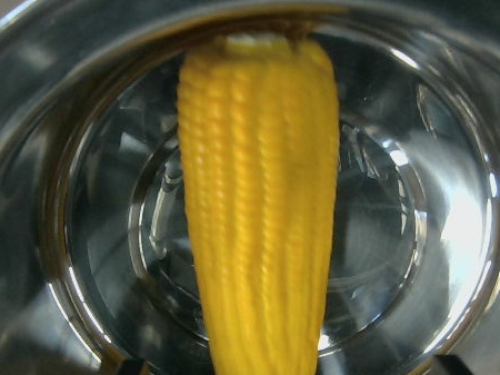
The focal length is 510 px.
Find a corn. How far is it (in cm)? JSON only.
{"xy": [257, 100], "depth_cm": 15.3}
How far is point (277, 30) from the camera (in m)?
0.153
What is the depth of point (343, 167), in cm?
22.2
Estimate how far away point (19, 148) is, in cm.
15.3
